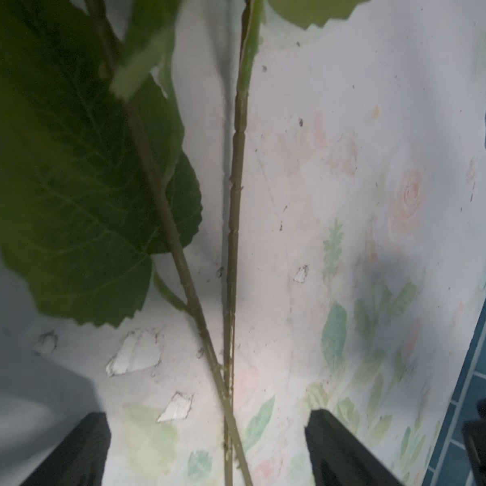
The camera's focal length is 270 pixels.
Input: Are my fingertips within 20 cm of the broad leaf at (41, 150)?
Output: yep
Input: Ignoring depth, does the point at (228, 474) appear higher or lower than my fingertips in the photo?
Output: lower
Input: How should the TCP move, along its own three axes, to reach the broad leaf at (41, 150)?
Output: 4.3 cm to the left, 8.0 cm up, 1.4 cm forward
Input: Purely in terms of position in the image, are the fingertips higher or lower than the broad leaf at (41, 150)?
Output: lower
